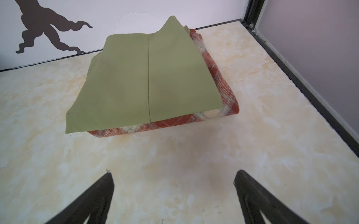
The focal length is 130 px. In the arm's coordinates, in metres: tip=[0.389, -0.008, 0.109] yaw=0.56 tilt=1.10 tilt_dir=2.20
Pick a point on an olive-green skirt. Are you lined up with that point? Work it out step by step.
Olive-green skirt: pixel (147, 77)
Where the gripper would land if it went straight down: (182, 189)
Error right in the picture ≈ -0.044 m
Error up in the picture ≈ 0.139 m
Picture right, in the arm's axes = (cos(yaw), sin(yaw)) = (cos(0.56), sin(0.56)) = (0.847, 0.531)
Picture up, in the arm's axes = (-sin(yaw), cos(yaw)) = (-0.531, 0.847)
Move = error right × picture right + error up × picture up = -0.044 × (0.847, 0.531) + 0.139 × (-0.531, 0.847) = (-0.111, 0.094) m
New position = tip + move = (0.389, -0.008) + (-0.111, 0.094) = (0.278, 0.086) m
Distance to move = √((-0.111)² + 0.094²) = 0.145 m
Lined up (within 0.02 m)? 0.145 ≥ 0.02, so no
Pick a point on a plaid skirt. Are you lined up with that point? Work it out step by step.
Plaid skirt: pixel (223, 85)
Where the gripper would land if it went straight down: (182, 189)
Error right in the picture ≈ 0.077 m
Error up in the picture ≈ 0.130 m
Picture right, in the arm's axes = (cos(yaw), sin(yaw)) = (cos(0.56), sin(0.56)) = (0.847, 0.531)
Picture up, in the arm's axes = (-sin(yaw), cos(yaw)) = (-0.531, 0.847)
Move = error right × picture right + error up × picture up = 0.077 × (0.847, 0.531) + 0.130 × (-0.531, 0.847) = (-0.004, 0.151) m
New position = tip + move = (0.389, -0.008) + (-0.004, 0.151) = (0.385, 0.143) m
Distance to move = √((-0.004)² + 0.151²) = 0.151 m
Lined up (within 0.02 m)? 0.151 ≥ 0.02, so no
